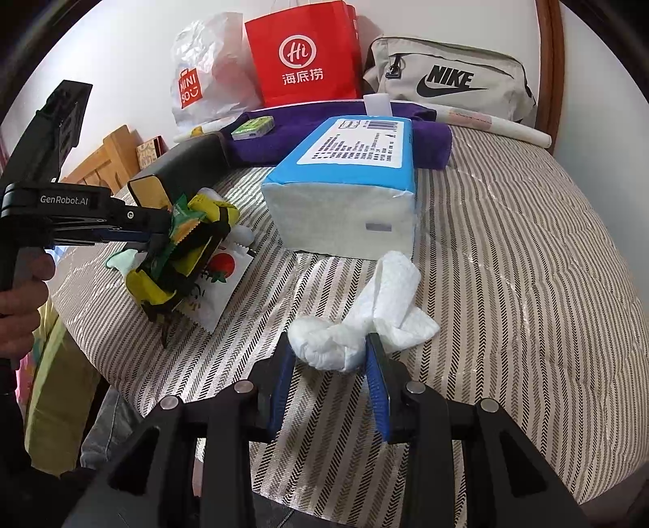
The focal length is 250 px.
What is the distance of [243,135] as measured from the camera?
35.9cm

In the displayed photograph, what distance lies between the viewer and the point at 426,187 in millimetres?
219

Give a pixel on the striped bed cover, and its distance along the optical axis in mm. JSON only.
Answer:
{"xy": [506, 284], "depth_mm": 136}

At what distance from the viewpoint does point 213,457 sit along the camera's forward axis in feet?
0.148

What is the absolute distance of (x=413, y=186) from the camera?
0.395 ft

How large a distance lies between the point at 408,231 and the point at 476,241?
73mm

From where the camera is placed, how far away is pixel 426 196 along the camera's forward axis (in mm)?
208

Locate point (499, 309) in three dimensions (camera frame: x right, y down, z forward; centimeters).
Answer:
(10.3, 2.1, 12.5)

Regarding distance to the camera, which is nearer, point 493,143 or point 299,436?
point 299,436

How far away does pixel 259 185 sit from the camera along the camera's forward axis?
0.258 m

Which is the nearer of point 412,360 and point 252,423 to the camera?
point 252,423

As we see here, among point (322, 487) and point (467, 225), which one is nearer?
point (322, 487)

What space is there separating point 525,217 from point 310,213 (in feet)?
0.668

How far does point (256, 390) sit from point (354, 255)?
0.352 ft

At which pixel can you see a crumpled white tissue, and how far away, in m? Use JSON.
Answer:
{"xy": [336, 341], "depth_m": 0.104}

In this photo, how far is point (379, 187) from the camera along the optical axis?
4.64 inches

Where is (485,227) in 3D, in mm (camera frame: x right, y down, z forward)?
(127, -40, 173)

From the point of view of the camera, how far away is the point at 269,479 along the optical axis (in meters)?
0.085

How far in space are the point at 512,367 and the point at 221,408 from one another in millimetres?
138
